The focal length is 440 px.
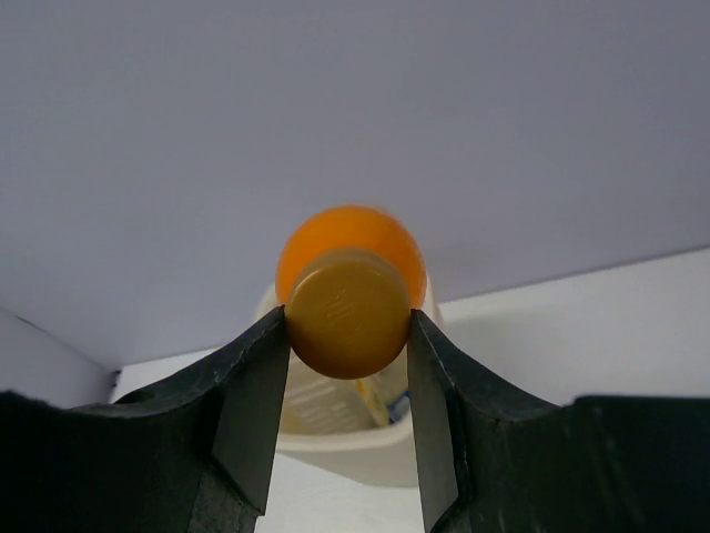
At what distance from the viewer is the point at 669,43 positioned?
15.22 inches

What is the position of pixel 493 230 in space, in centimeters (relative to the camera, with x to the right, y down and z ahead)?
(17.3, -4.4, 58.6)

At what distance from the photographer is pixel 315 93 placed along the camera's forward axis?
0.431 metres

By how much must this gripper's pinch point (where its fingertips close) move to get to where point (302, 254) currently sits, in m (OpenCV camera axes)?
(-0.018, -0.022, 0.018)

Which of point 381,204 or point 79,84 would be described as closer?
point 79,84

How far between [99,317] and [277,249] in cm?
39.2

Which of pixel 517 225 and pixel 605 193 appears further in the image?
pixel 517 225

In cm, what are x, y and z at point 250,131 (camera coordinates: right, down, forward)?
(-12.3, -14.1, 46.4)

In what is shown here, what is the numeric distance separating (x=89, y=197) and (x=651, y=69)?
0.638 metres

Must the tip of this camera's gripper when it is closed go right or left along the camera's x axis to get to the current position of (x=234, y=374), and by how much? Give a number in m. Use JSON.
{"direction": "left", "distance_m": 0.021}

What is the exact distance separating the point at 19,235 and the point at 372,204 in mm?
491

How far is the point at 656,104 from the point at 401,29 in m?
0.271

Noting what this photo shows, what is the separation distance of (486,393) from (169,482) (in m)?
0.053

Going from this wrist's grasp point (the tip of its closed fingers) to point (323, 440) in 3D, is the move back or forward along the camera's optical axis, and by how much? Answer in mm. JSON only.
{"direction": "forward", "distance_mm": 239}

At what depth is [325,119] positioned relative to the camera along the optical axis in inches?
17.81

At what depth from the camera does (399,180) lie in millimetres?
517

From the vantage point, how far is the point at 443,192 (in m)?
0.532

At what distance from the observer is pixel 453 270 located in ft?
2.149

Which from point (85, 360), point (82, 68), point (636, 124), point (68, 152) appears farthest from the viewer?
point (85, 360)

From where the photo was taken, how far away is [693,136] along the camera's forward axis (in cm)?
46.3

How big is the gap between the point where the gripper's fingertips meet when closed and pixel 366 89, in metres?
0.335

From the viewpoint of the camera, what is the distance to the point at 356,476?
0.492 meters

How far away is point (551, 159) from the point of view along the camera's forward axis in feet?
1.608

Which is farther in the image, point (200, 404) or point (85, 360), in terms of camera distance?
point (85, 360)

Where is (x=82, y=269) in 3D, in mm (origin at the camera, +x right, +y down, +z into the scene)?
(-428, 9, 653)

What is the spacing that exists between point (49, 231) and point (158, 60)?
13.08 inches

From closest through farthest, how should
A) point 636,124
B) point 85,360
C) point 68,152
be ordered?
point 636,124
point 68,152
point 85,360
